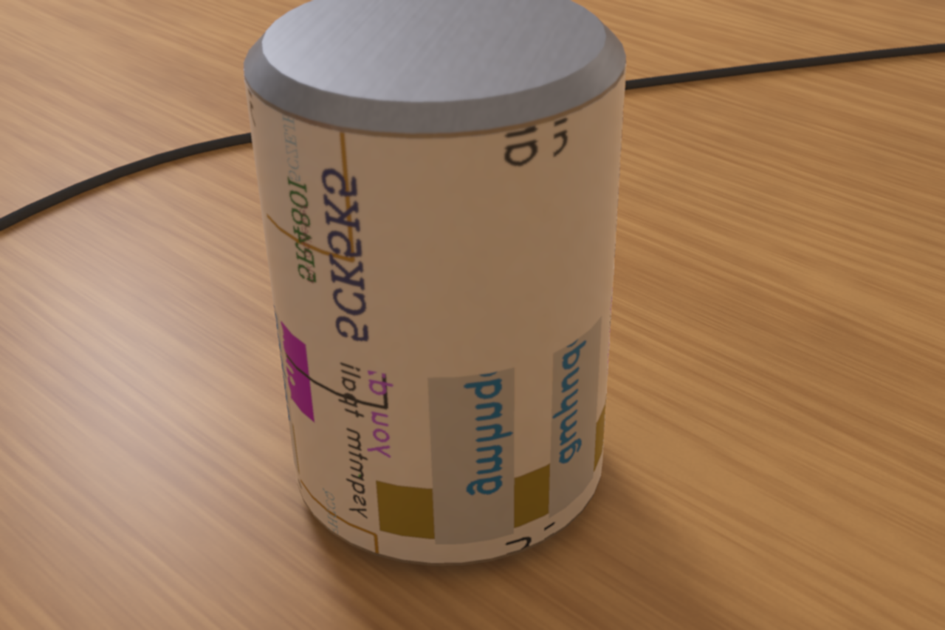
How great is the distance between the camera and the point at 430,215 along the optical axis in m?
0.208

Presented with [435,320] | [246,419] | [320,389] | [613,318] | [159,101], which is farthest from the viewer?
[159,101]

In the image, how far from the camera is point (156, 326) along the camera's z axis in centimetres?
34.2

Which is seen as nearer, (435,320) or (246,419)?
(435,320)

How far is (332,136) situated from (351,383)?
0.054 metres

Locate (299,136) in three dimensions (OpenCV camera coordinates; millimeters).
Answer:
(-31, -32, 208)

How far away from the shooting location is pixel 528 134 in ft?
0.668

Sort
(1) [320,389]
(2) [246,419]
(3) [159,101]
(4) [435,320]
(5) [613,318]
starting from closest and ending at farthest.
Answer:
(4) [435,320] → (1) [320,389] → (2) [246,419] → (5) [613,318] → (3) [159,101]

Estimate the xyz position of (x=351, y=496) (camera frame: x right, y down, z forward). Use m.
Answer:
(-0.026, 0.039, 0.252)

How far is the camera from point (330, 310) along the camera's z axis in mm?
226

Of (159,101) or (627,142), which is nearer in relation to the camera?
(627,142)

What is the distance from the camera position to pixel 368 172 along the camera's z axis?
20.5cm

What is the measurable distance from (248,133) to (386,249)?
0.247 m

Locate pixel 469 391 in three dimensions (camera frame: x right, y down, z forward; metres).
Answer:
(-0.001, 0.015, 0.230)

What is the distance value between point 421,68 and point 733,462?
0.434 ft

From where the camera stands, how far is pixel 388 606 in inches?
9.89

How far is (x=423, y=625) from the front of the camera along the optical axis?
247mm

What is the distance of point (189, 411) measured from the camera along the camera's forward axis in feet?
1.013

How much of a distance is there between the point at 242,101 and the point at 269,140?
27.3 cm

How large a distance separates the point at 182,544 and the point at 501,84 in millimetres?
132

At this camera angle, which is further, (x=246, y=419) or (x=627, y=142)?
(x=627, y=142)

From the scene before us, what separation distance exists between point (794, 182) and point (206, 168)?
21.0 cm

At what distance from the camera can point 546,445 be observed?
0.806 ft
